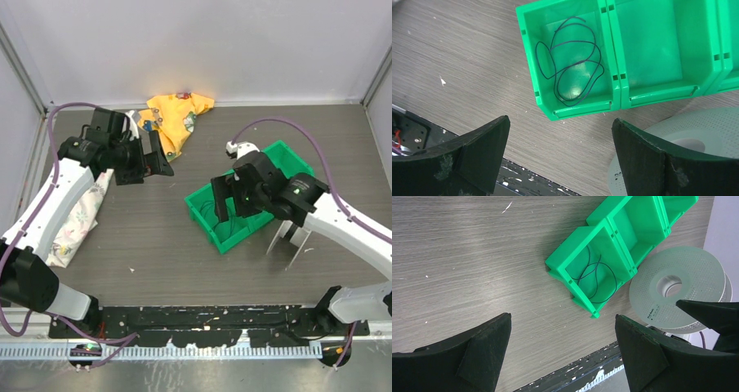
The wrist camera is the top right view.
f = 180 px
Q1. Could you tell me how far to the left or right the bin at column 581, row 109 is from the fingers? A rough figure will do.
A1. 3 cm right

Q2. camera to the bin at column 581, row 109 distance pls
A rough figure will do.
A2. 29 cm

